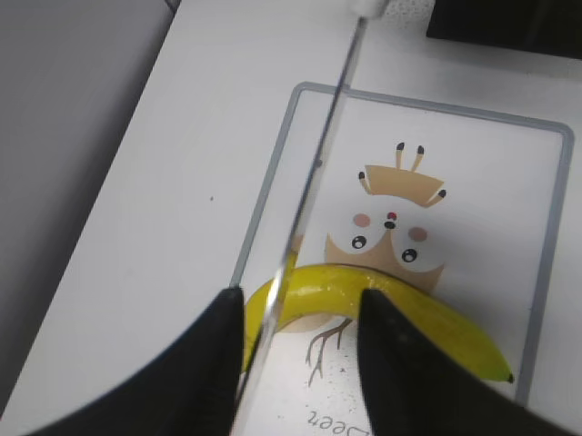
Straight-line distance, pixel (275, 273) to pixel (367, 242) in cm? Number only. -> 7.6
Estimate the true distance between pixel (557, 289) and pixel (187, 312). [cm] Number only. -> 27.3
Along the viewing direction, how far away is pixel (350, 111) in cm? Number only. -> 37.0
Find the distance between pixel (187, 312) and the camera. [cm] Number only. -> 36.0
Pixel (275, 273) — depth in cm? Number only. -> 34.8
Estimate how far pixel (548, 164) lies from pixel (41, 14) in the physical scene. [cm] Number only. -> 39.7
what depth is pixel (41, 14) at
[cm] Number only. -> 34.3
